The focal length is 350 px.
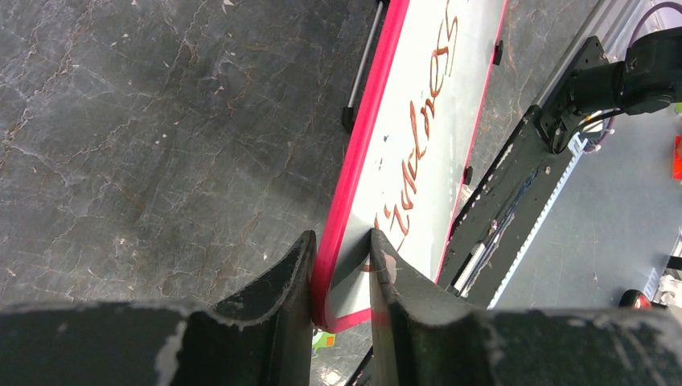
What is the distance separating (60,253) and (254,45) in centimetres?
22.0

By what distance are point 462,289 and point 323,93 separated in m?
0.290

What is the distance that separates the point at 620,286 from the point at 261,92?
700 mm

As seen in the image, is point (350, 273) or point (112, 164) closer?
point (350, 273)

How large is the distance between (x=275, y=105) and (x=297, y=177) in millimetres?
68

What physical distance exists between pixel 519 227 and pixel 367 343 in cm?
26.6

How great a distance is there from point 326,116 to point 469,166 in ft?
0.639

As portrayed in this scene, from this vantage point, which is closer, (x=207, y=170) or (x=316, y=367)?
(x=207, y=170)

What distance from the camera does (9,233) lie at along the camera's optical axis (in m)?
0.234

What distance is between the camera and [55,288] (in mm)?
246

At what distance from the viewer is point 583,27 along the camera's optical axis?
1.748ft

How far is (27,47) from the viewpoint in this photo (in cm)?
23.4

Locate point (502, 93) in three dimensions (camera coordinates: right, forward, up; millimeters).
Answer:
(204, 452, 131)

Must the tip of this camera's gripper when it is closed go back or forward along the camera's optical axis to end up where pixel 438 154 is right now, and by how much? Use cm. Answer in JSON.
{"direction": "forward", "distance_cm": 9.2}

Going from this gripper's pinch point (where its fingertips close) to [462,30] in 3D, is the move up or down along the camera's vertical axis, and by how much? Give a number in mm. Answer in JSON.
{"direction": "up", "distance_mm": 127}

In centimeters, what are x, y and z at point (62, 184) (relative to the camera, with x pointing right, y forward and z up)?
(-20.3, 24.5, 0.7)

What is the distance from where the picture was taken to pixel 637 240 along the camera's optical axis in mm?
641

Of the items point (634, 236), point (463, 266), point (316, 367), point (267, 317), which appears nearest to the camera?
point (267, 317)

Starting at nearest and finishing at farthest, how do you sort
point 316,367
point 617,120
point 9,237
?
point 9,237, point 316,367, point 617,120

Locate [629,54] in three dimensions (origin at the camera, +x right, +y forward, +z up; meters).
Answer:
(0.353, 0.430, 0.175)

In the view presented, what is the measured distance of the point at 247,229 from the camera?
30.8 cm

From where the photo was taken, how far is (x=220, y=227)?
0.976 feet

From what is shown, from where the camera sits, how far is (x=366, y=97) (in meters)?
0.120

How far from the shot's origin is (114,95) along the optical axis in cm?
25.7

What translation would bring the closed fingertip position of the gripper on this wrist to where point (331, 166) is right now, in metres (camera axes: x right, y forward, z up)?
(-0.013, 0.195, 0.046)

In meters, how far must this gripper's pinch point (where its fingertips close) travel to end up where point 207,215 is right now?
0.183
